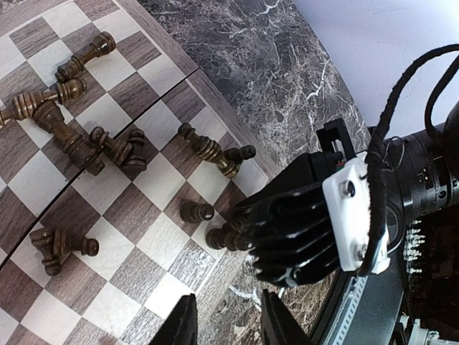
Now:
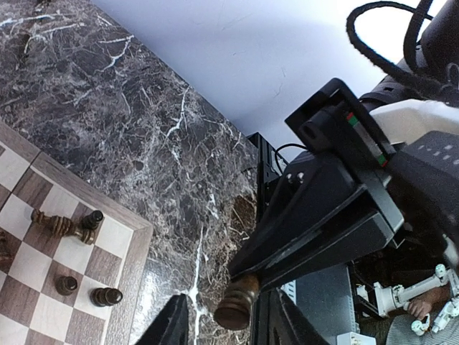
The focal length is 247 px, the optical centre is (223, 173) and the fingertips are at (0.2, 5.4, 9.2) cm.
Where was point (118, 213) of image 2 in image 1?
[259, 156]
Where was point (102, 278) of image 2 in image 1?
[227, 216]
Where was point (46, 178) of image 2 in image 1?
[200, 97]
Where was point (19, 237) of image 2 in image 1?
[156, 146]
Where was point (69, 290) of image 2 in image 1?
[203, 218]
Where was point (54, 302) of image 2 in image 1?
[173, 226]
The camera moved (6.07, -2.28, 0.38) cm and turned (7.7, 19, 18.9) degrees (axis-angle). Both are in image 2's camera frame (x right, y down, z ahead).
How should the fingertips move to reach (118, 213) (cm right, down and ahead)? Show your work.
In image 1: (259, 156)
Lens distortion: too large to triangulate
Depth ≈ 22.9 cm
Right of the camera ≈ -10.4 cm
Down from the camera ≈ 4.0 cm
From the fingertips = (right, down, depth) - fingertips = (-10.4, 4.0, 22.9) - (0.2, 5.4, 9.2) = (-10.6, -1.4, 13.7) cm
Between the fingers? no
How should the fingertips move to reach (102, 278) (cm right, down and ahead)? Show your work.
In image 1: (227, 216)
Lens distortion: too large to triangulate
Depth ≈ 18.4 cm
Right of the camera ≈ -10.6 cm
Down from the camera ≈ 9.1 cm
From the fingertips = (right, down, depth) - fingertips = (-10.6, 9.1, 18.4) - (0.2, 5.4, 9.2) = (-10.8, 3.7, 9.2) cm
Between the fingers? no
